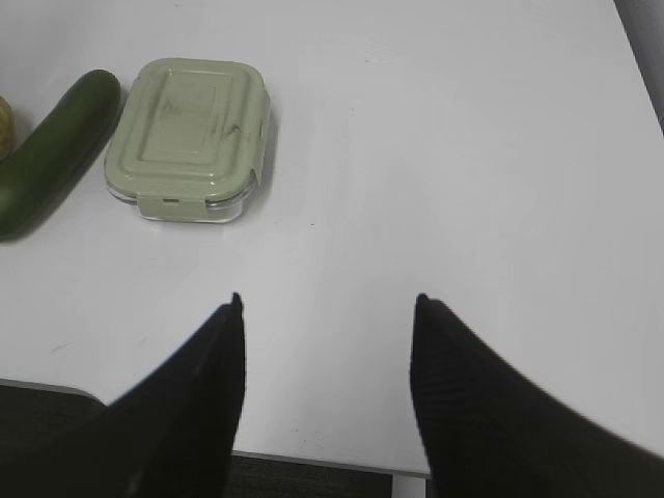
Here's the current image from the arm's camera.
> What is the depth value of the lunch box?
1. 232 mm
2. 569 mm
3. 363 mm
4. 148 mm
3.
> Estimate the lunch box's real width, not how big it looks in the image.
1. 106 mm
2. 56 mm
1.
